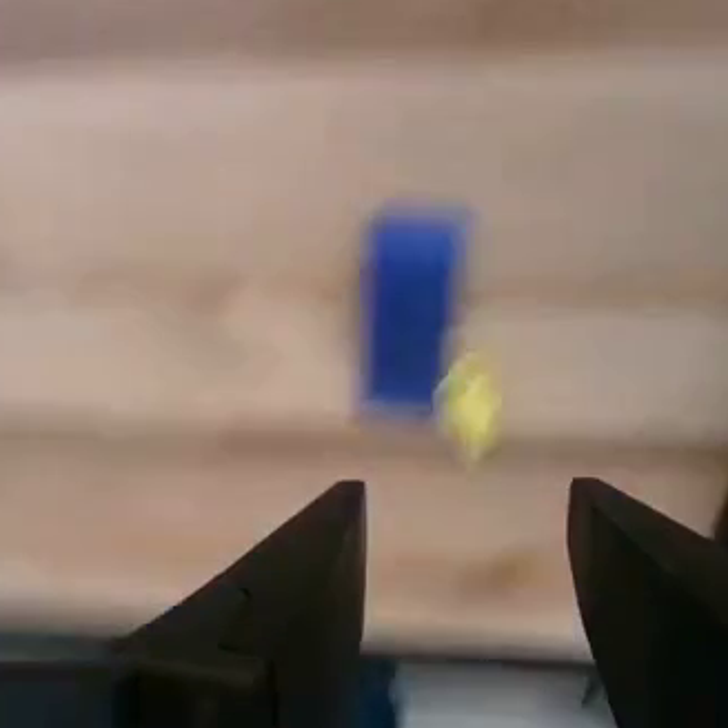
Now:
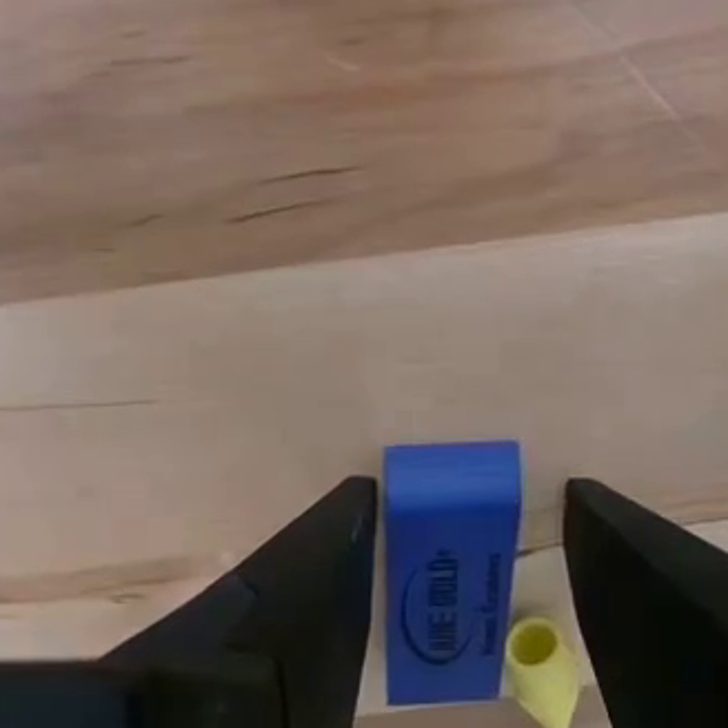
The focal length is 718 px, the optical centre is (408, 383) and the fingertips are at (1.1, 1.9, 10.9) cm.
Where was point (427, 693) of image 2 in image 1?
[388, 395]
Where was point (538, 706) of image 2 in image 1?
[462, 430]
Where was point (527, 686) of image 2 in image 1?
[455, 413]
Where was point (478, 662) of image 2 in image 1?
[423, 383]
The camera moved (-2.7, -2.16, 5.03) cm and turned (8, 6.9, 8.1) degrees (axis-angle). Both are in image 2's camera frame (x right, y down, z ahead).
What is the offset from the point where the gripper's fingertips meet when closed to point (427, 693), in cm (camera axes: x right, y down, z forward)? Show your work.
In image 1: (388, 395)
Lens distortion: small
Corrected for the turn = (388, 395) rotated by (-8, -6.9, -8.1) degrees = (309, 506)
Parallax in y = 506 - 693 = -187 px
Pixels from centre = 506 - 383 = 123 px
Depth = (focal length * move down - pixels from centre * move ahead) / parallax = (718 * (-2.16) - 123 * 5.03) / (-187) = (-1550.88 - 618.69) / (-187) = -2169.57 / (-187) = 11.6 cm
Right of the camera = (x - centre x) * depth / focal length = (427 - 408) * 11.6 / 718 = 0.3 cm
Down from the camera = (y - centre y) * depth / focal length = (693 - 383) * 11.6 / 718 = 5.0 cm
From the fingertips = (right, down, depth) - fingertips = (0.3, 5.0, 11.6) - (1.1, 1.9, 10.9) = (-0.8, 3.1, 0.7) cm
Between the fingers? no
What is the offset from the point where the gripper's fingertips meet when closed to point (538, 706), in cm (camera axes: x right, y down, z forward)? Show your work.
In image 1: (462, 430)
Lens distortion: small
Corrected for the turn = (462, 430) rotated by (-8, -6.9, -8.1) degrees = (389, 530)
Parallax in y = 530 - 706 = -176 px
Pixels from centre = 530 - 383 = 147 px
Depth = (focal length * move down - pixels from centre * move ahead) / parallax = (718 * (-2.16) - 147 * 5.03) / (-176) = (-1550.88 - 739.41) / (-176) = -2290.29 / (-176) = 13.0 cm
Right of the camera = (x - centre x) * depth / focal length = (538 - 408) * 13.0 / 718 = 2.4 cm
Down from the camera = (y - centre y) * depth / focal length = (706 - 383) * 13.0 / 718 = 5.8 cm
From the fingertips = (right, down, depth) - fingertips = (2.4, 5.8, 13.0) - (1.1, 1.9, 10.9) = (1.3, 3.9, 2.1) cm
Between the fingers? no
